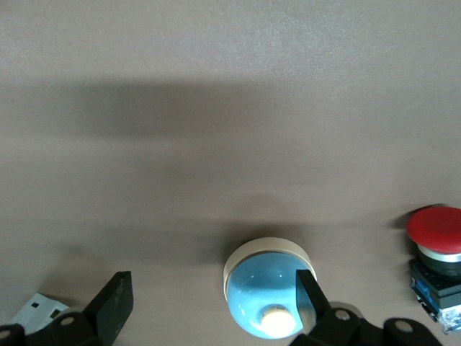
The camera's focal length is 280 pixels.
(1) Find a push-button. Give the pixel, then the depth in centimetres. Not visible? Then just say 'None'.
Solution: (436, 229), 15.6 cm
